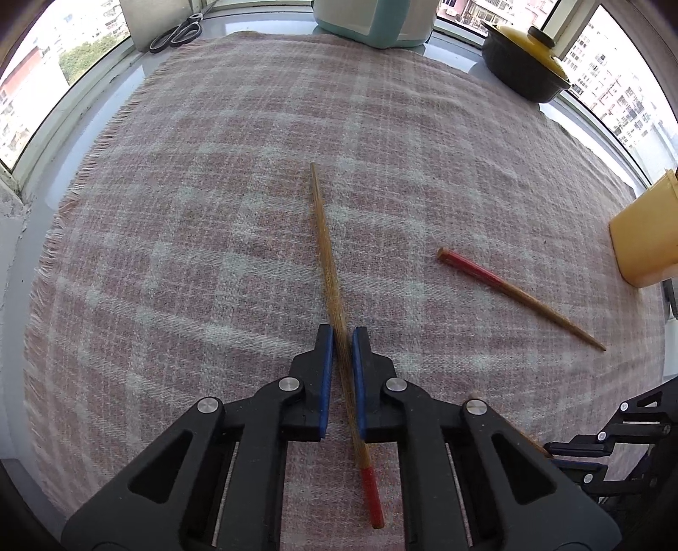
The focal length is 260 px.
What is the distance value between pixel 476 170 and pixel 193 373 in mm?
238

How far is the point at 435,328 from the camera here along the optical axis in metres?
0.135

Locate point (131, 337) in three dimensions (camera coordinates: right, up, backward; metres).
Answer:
(-0.118, -0.040, -0.109)

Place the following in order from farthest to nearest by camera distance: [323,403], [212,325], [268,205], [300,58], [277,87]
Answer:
1. [300,58]
2. [277,87]
3. [268,205]
4. [212,325]
5. [323,403]

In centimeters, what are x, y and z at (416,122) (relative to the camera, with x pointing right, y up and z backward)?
(6.4, 12.0, -18.7)

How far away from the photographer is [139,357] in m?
0.107

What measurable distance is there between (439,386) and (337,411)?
0.185 feet

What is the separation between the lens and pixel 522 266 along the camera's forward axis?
0.157m

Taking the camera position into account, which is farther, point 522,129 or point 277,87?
point 522,129

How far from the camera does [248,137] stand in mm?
160

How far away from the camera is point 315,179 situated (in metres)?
0.154

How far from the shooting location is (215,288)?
126 millimetres

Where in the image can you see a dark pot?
[526, 63]

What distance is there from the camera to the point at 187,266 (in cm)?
12.7

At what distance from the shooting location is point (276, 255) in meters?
0.136

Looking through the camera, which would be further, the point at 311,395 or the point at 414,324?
the point at 414,324

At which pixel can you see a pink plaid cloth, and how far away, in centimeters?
[211, 211], 13.9 centimeters

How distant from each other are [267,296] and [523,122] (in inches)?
13.63
